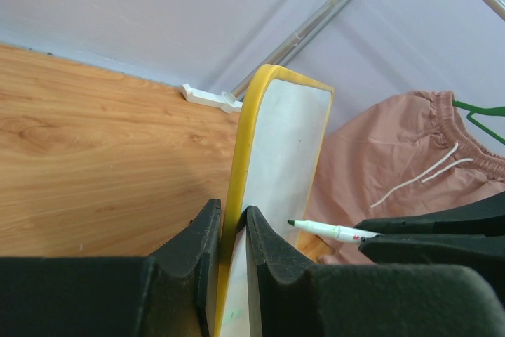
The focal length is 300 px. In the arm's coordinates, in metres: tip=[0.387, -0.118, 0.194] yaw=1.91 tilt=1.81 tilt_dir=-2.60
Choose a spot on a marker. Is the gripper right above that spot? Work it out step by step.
Marker: at (346, 234)
Going straight down, the gripper lands at: (233, 209)
Offset right in the image ≈ 0.083 m
Offset up in the image ≈ 0.027 m, after correcting for the viewing angle (in raw pixels, the point is below the landing spot)
Image right, in the arm's axes = (cos(yaw), sin(yaw)) = (cos(1.91), sin(1.91)) = (-0.333, 0.943)
Image up, in the arm's axes = (-sin(yaw), cos(yaw)) = (-0.943, -0.333)
Move = offset right × image right + offset up × image up = 0.083 × (-0.333, 0.943) + 0.027 × (-0.943, -0.333) = (-0.053, 0.069) m
New position = tip + move = (0.387, -0.118) + (-0.053, 0.069) = (0.334, -0.049) m
Length of the move = √((-0.053)² + 0.069²) = 0.087 m
Lined up (within 0.02 m)? 0.087 ≥ 0.02, so no
